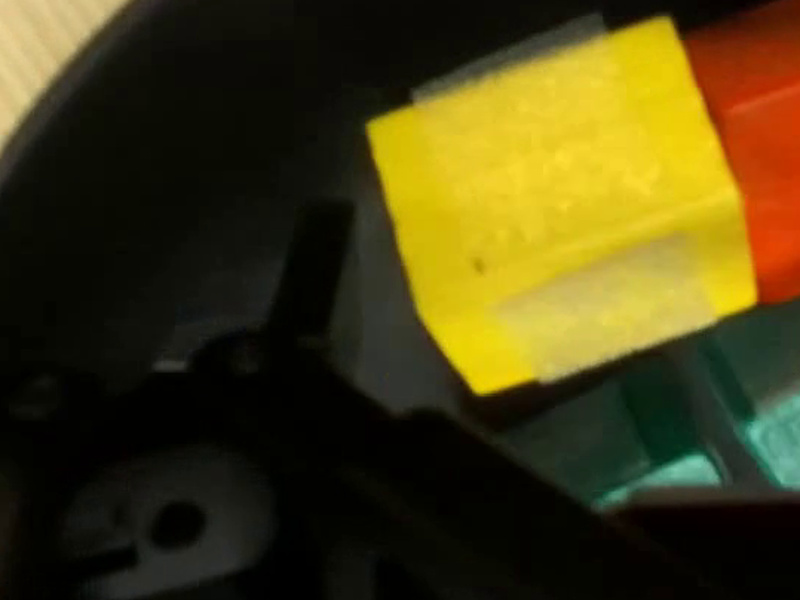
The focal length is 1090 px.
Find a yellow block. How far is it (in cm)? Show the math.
Position in the image: (552, 167)
Opposite edges: (405, 264), (723, 158)
Apparent span = √((723 − 405)² + (264 − 158)²) = 335 px
Actual span ≈ 4.2 cm
Depth = focal length × actual span ÷ apparent span = 1090 × 4.2 ÷ 335 = 13.7 cm
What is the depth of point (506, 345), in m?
0.139
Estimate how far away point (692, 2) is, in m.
0.159
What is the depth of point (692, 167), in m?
0.133
